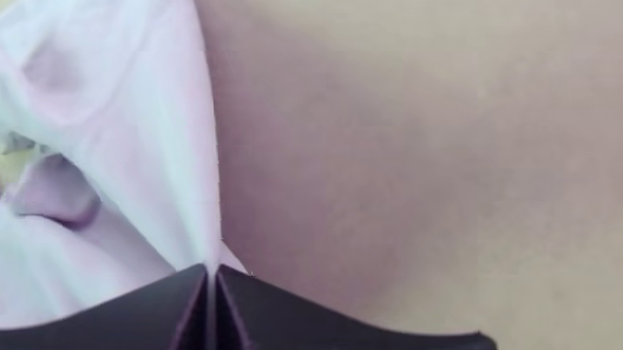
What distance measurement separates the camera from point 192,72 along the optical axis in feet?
0.56

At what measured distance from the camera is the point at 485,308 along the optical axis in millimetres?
157

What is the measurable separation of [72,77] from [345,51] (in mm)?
138

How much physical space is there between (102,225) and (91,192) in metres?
0.02

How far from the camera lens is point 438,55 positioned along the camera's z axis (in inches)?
6.73

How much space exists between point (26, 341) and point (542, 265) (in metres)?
0.18

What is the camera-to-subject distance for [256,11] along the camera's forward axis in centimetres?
18.6

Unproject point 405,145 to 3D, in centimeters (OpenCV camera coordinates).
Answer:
(4.0, -1.2, 17.0)

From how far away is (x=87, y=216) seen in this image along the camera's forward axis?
6.73 inches

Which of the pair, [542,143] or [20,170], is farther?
[20,170]

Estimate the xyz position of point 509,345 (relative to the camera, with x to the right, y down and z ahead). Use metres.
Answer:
(0.091, 0.073, 0.153)

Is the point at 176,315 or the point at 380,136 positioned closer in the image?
the point at 176,315

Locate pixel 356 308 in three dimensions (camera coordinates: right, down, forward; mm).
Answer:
(21, 56, 165)

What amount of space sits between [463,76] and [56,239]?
0.666 feet

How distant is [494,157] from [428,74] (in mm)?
46

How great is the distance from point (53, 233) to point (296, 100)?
13.2 centimetres

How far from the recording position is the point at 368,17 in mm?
178

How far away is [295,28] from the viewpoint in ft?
0.60

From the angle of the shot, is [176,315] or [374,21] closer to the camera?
[176,315]

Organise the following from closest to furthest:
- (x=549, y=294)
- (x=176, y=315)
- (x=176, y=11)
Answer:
1. (x=176, y=315)
2. (x=549, y=294)
3. (x=176, y=11)

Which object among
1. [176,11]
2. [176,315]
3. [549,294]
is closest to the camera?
[176,315]

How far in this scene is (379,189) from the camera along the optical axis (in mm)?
169

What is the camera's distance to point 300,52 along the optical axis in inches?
7.12
